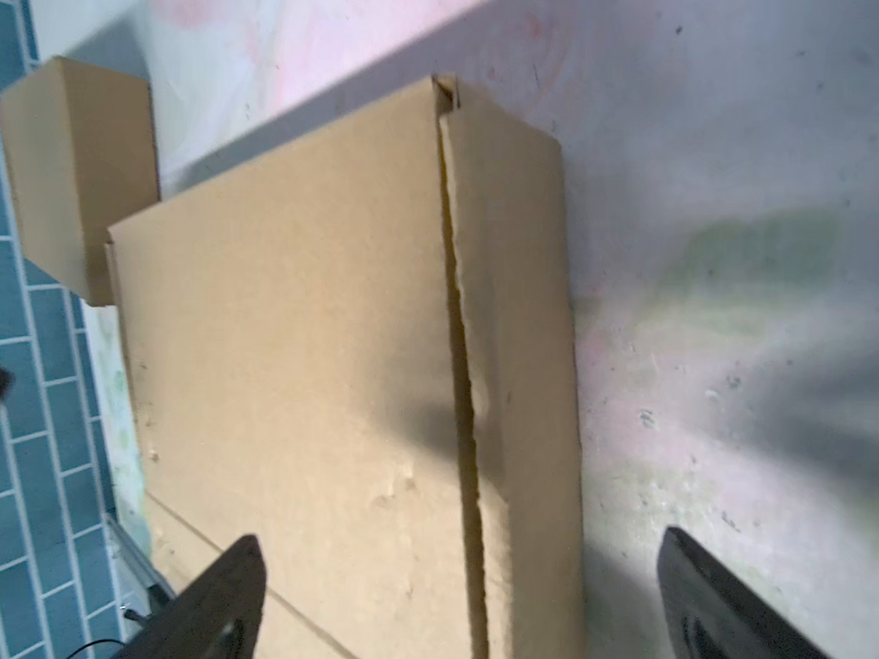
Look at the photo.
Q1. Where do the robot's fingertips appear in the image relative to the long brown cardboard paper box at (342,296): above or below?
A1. Below.

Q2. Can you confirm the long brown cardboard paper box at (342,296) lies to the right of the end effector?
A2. No.

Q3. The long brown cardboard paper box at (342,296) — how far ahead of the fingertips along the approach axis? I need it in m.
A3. 0.051

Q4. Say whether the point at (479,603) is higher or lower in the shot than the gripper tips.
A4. Lower.

